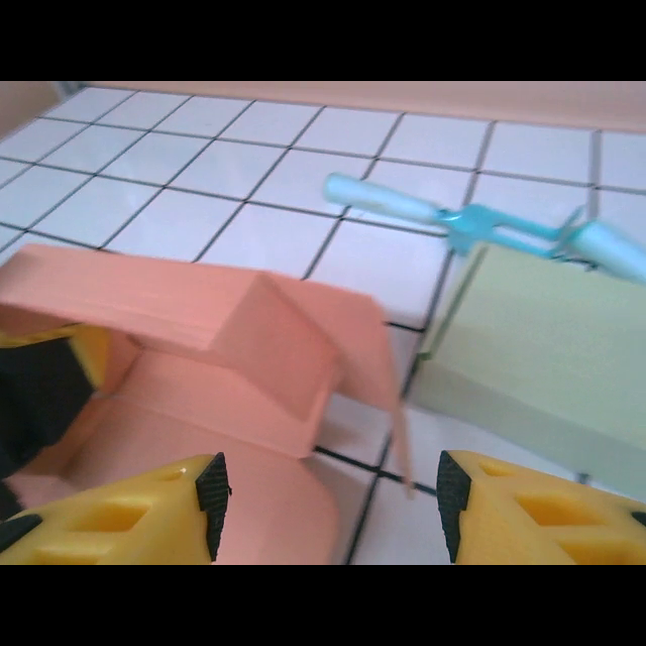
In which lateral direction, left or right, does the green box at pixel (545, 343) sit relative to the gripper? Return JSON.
{"estimate": "right"}

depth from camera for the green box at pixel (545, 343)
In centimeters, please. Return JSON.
{"estimate_cm": 20.8}

